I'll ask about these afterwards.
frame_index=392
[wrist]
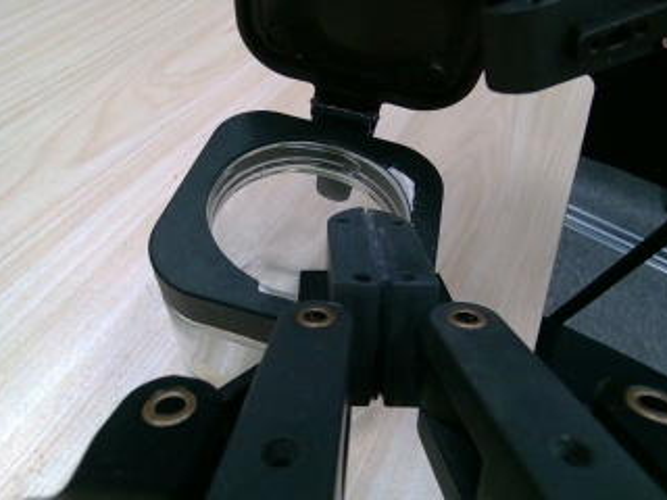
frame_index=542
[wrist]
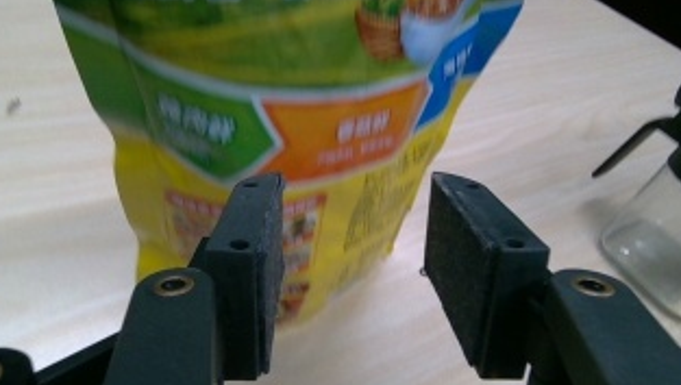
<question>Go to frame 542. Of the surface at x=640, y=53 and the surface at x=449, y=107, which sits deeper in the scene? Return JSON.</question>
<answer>{"value": "surface at x=640, y=53"}</answer>
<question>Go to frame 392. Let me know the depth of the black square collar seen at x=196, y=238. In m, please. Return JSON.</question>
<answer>{"value_m": 0.105}</answer>
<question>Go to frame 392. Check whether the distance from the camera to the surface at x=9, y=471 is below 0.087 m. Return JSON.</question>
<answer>{"value": false}</answer>
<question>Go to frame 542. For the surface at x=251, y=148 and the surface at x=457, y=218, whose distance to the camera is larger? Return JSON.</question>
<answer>{"value": "surface at x=251, y=148"}</answer>
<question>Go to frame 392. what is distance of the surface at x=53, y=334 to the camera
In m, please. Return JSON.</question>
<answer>{"value_m": 0.180}</answer>
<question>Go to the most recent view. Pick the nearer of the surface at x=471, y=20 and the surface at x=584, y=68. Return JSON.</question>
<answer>{"value": "surface at x=471, y=20"}</answer>
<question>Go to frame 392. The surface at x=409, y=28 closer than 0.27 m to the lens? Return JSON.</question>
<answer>{"value": true}</answer>
